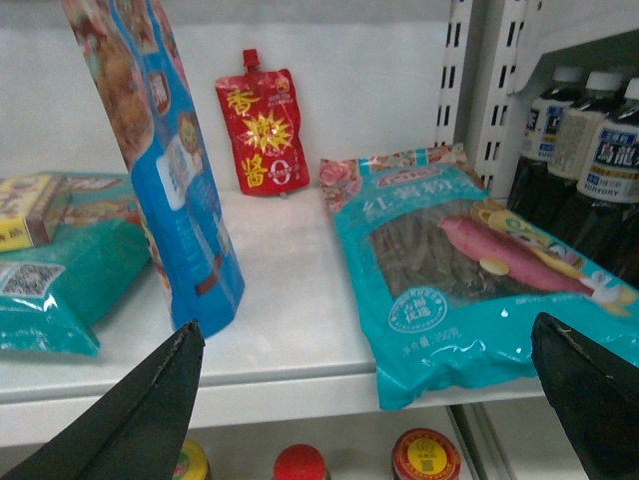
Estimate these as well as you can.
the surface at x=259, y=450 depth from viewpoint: 534 mm
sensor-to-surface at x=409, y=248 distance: 344 mm
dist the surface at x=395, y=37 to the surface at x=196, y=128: 306 mm
